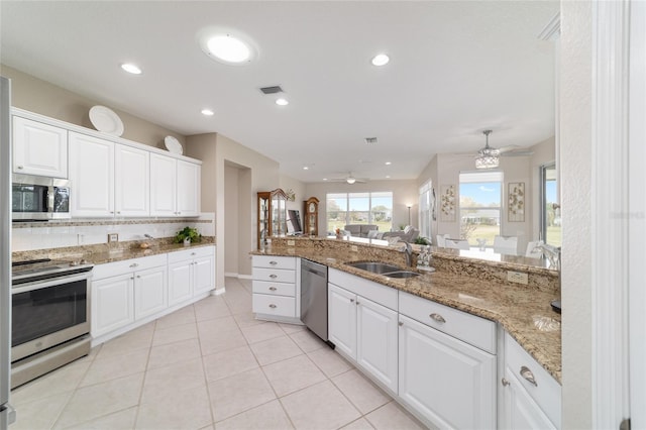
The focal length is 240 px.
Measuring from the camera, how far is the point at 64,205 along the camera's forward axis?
244 centimetres

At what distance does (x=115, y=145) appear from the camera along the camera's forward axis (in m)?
2.96

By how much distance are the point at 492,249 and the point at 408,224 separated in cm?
543

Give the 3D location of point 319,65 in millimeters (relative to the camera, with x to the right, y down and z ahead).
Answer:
(-32, -1369, 2223)

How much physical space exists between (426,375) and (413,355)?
12cm

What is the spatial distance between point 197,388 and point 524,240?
6.37m

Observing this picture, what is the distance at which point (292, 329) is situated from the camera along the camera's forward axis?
2.91 meters

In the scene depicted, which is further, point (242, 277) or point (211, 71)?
point (242, 277)

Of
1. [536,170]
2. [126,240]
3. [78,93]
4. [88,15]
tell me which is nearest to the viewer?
[88,15]

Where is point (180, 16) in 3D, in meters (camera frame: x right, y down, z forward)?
(-1.00, -1.38, 1.70)

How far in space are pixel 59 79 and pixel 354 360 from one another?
159 inches

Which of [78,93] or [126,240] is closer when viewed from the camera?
[78,93]

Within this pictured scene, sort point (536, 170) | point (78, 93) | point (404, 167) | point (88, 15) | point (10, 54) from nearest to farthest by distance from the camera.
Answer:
point (88, 15) → point (10, 54) → point (78, 93) → point (536, 170) → point (404, 167)

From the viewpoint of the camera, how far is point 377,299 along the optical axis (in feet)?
5.98

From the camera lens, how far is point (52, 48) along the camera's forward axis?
6.71 ft

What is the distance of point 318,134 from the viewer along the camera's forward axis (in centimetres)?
423

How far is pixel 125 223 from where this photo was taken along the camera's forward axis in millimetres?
3365

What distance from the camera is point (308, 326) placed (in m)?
2.79

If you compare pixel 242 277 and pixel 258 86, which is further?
pixel 242 277

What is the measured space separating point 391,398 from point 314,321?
1.05 m

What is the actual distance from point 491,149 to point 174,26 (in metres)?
4.19

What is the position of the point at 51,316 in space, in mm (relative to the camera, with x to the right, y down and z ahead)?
(-2298, 860, 2062)

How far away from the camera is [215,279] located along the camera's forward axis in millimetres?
4113
